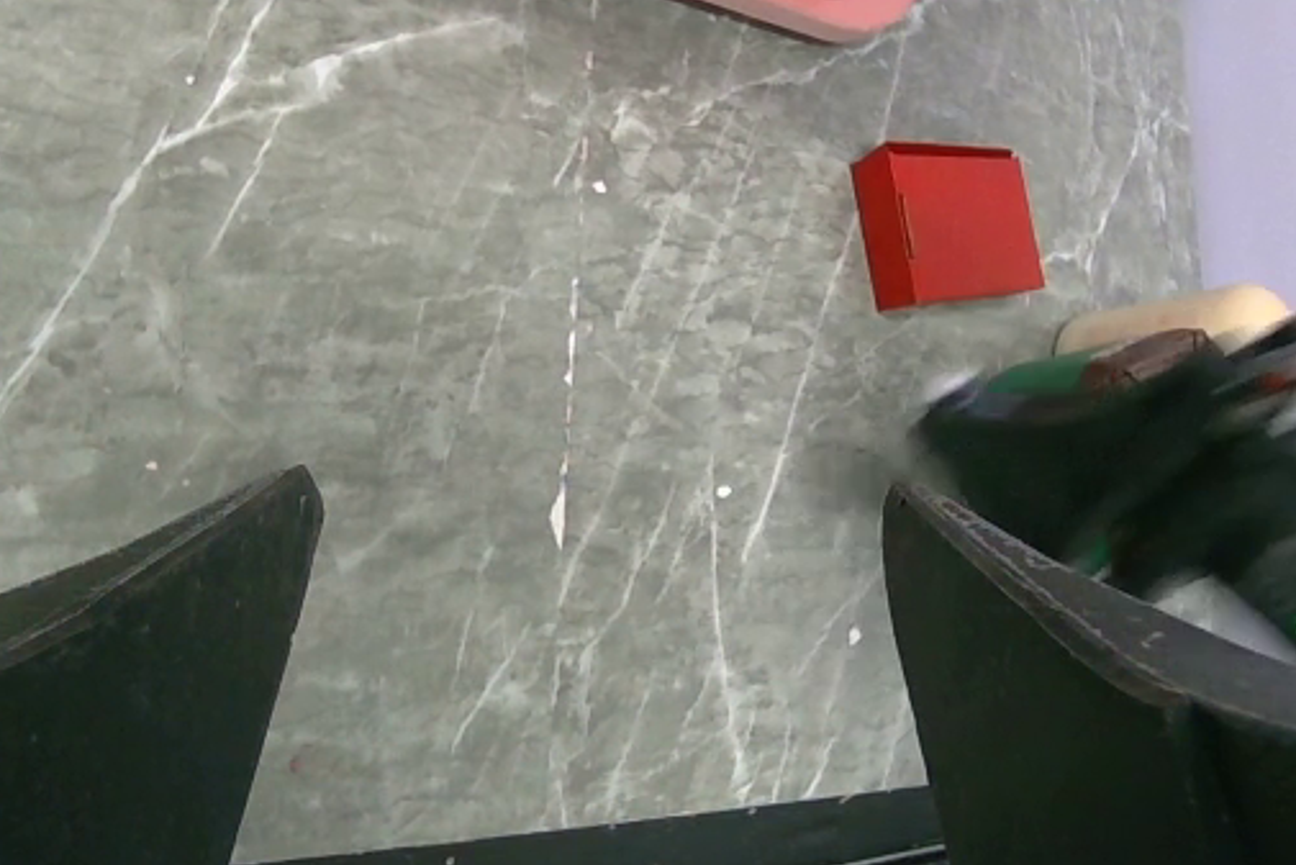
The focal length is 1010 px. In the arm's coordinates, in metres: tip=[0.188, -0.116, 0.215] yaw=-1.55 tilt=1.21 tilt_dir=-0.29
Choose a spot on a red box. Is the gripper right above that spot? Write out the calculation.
Red box: at (950, 237)
Going straight down, the gripper lands at: (185, 543)
Error right in the picture: about 0.362 m
Error up in the picture: about 0.178 m
Picture right, in the arm's axes = (cos(yaw), sin(yaw)) = (cos(-1.55), sin(-1.55)) = (0.021, -1.000)
Picture up, in the arm's axes = (-sin(yaw), cos(yaw)) = (1.000, 0.021)
Move = error right * picture right + error up * picture up = 0.362 * (0.021, -1.000) + 0.178 * (1.000, 0.021) = (0.186, -0.358) m
New position = tip + move = (0.188, -0.116) + (0.186, -0.358) = (0.374, -0.474) m
Distance to move = sqrt(0.186^2 + (-0.358)^2) = 0.403 m
Lined up (within 0.02 m)? 0.403 >= 0.02, so no
